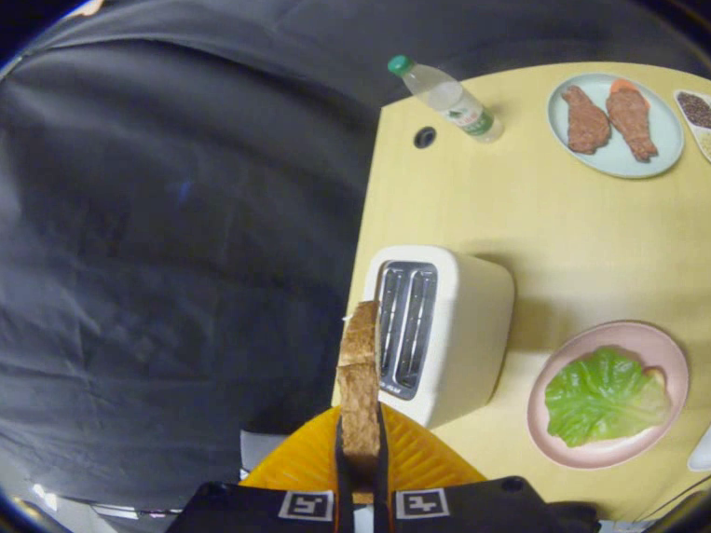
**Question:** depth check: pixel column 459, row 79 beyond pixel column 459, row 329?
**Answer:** Yes.

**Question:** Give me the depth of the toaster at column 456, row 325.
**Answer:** 0.270 m.

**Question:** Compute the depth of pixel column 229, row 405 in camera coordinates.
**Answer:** 0.791 m.

